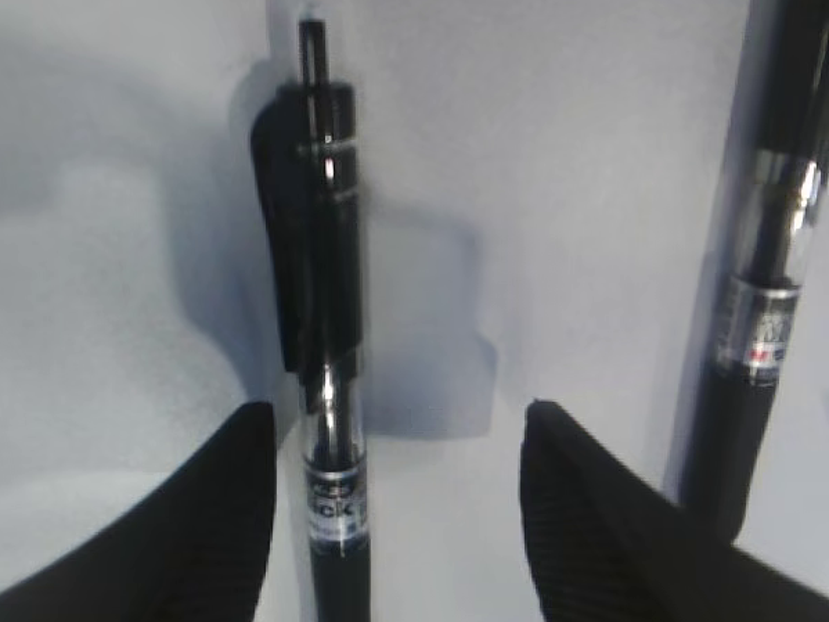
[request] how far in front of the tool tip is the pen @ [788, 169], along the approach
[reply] 1.3 cm
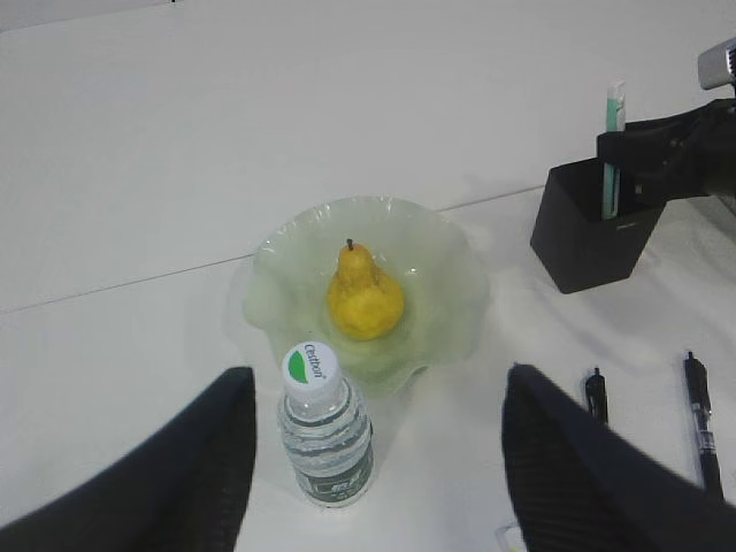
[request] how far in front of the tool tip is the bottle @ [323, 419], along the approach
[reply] 17.1 cm
